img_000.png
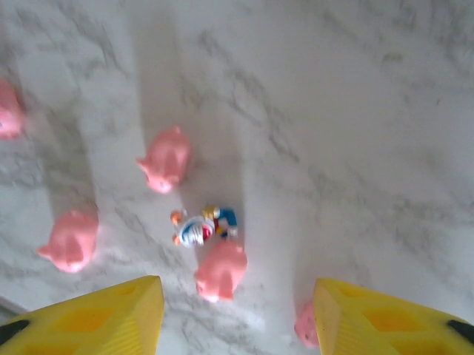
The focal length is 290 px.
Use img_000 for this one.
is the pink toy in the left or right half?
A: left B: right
A

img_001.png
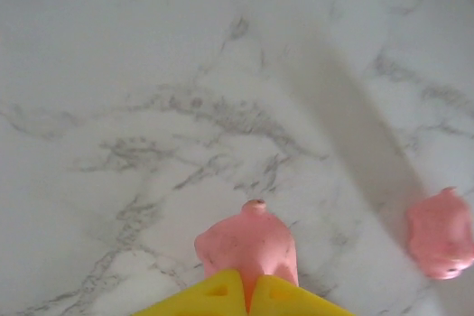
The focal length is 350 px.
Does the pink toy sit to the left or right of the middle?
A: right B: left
A

